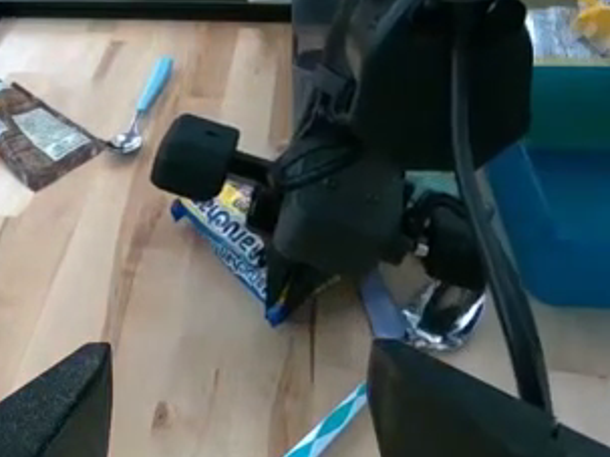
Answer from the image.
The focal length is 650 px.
Which has the lower depth value, point (608, 33) or point (196, 198)? Point (196, 198), I think.
Which has the lower depth value, point (369, 431) or point (31, 236)? Point (369, 431), I think.
Which has the lower depth value, point (192, 139) or point (449, 41)? Point (449, 41), I think.
Give me the direct distance from point (31, 236) to point (608, 33). (Unit: metres) About 0.491 meters apart.
What's the 3D distance point (449, 41) to point (196, 198) in metres? Best guess: 0.157 meters.
Compute the depth of point (443, 220) in camera coordinates. (Unit: metres) Roughly 0.354 meters.
How far is point (192, 139) located from point (443, 220) in metres? I get 0.136 meters.
